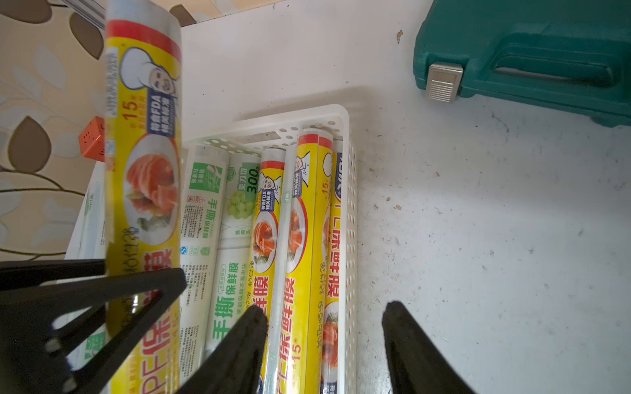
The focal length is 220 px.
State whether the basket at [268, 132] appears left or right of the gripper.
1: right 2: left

2

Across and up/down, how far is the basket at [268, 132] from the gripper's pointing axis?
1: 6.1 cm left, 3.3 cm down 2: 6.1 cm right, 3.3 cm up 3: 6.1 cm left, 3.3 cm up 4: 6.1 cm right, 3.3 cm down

3

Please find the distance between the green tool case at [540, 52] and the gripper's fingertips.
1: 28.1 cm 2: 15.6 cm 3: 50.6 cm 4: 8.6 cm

1

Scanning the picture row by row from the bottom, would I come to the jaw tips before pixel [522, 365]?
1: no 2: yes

1

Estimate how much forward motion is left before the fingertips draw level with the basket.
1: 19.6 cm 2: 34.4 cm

1

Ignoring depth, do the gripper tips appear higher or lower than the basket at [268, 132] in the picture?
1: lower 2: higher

1

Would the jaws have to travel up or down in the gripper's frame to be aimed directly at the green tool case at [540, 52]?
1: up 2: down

1

